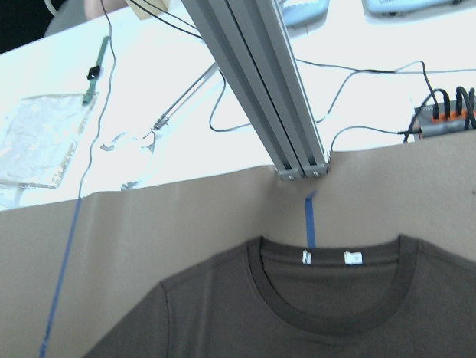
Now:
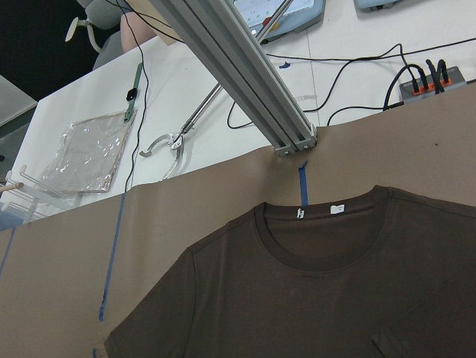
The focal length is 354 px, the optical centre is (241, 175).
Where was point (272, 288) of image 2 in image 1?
[267, 349]
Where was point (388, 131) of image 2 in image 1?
[416, 168]
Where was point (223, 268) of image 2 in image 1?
[205, 315]
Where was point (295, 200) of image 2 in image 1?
[299, 238]
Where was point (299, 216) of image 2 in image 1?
[305, 261]
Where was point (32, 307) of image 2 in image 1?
out of view
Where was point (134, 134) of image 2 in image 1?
[94, 121]
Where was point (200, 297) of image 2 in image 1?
[174, 349]
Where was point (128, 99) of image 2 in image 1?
[89, 77]
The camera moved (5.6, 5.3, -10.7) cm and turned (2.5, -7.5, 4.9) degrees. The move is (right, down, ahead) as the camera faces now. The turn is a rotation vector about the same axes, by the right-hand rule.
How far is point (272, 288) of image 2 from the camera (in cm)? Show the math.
Same point in image 1: (267, 349)
Lens distortion: small
With the camera's turn undone = (267, 349) rotated by (-2.5, 7.5, -4.9) degrees = (332, 368)
Disparity in y = 368 - 288 = 80 px
Pixels from centre = 368 - 175 = 193 px
Depth = (focal length × move down - pixels from centre × move ahead) / disparity = (354 × 5.3 - 193 × (-10.7)) / 80 = (1876.2 - (-2065.1)) / 80 = 3941.3 / 80 = 49.3 cm
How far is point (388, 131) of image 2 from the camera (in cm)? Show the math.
Same point in image 1: (416, 168)
Lens distortion: small
With the camera's turn undone = (416, 168) rotated by (-2.5, 7.5, -4.9) degrees = (477, 165)
Disparity in x = 477 - 388 = 89 px
Pixels from centre = 477 - 241 = 236 px
Depth = (focal length × move right - pixels from centre × move ahead) / disparity = (354 × 5.6 - 236 × (-10.7)) / 89 = (1982.4 - (-2525.2)) / 89 = 4507.6 / 89 = 50.6 cm
